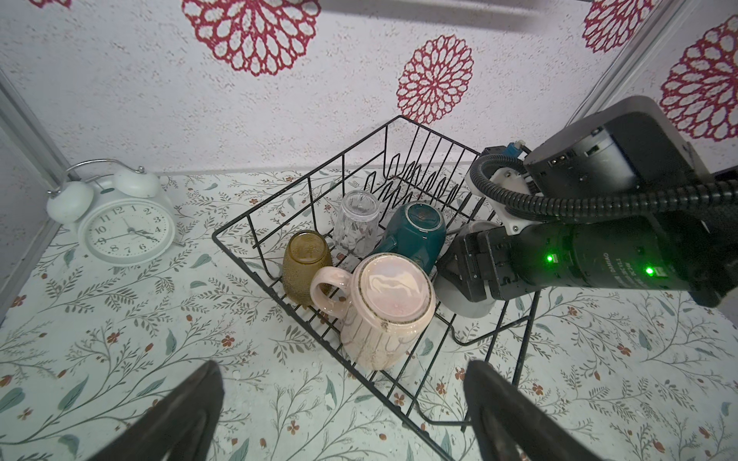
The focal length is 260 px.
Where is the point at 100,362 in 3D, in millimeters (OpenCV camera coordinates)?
(-294, 148, 302)

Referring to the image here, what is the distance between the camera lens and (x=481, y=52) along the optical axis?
511mm

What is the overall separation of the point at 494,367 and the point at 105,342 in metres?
0.50

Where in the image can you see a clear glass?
[356,228]

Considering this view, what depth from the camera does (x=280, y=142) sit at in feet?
1.75

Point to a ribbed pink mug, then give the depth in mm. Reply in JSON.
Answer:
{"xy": [388, 315], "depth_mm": 229}

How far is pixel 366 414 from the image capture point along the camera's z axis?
0.985ft

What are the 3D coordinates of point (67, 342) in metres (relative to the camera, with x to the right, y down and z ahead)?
(-0.343, 0.130, 0.311)

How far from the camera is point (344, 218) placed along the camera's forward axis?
372mm

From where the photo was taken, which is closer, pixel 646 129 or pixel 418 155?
pixel 646 129

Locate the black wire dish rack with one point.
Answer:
(255, 255)

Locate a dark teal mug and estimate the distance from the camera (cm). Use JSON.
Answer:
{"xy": [418, 235], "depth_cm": 30.5}

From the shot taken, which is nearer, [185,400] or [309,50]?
[185,400]

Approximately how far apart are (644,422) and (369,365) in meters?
0.36

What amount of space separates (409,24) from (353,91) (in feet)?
0.46

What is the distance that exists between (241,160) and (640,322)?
75.7 centimetres

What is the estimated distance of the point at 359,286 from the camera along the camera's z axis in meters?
0.25

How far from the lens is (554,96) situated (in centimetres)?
63.2

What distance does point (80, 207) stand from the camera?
0.29 meters

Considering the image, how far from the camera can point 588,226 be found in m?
0.18

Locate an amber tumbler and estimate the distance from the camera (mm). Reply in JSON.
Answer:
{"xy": [306, 267], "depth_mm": 295}

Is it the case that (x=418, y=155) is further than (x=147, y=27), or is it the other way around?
(x=418, y=155)
